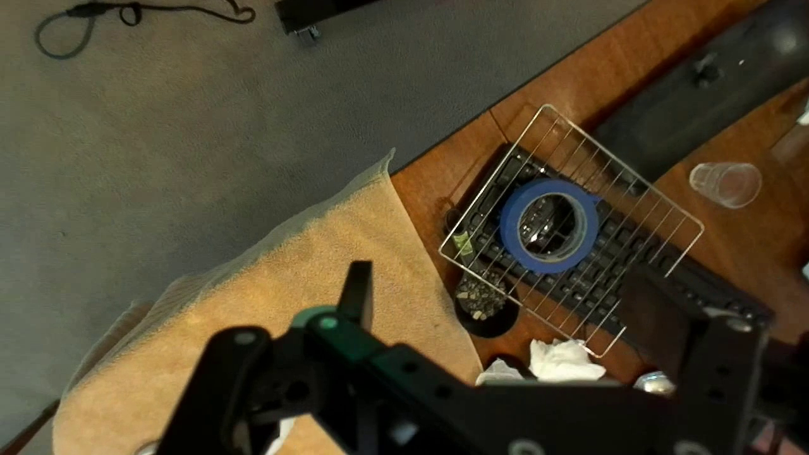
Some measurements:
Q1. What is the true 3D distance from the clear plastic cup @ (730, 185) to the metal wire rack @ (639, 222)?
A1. Looks like 4.1 inches.

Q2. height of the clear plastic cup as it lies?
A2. It's 2.0 inches tall.

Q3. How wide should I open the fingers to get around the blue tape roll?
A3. About 4.3 inches.

